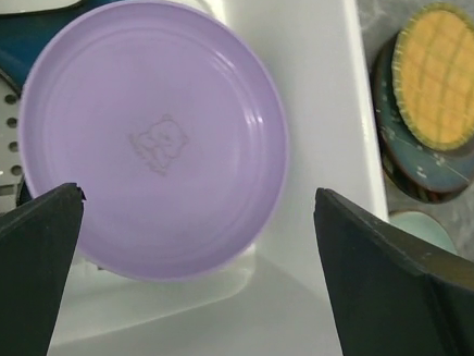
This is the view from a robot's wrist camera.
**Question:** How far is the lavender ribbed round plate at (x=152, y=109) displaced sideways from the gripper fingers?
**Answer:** Should be 4 centimetres left.

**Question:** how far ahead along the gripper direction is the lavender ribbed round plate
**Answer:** The lavender ribbed round plate: 14 centimetres.

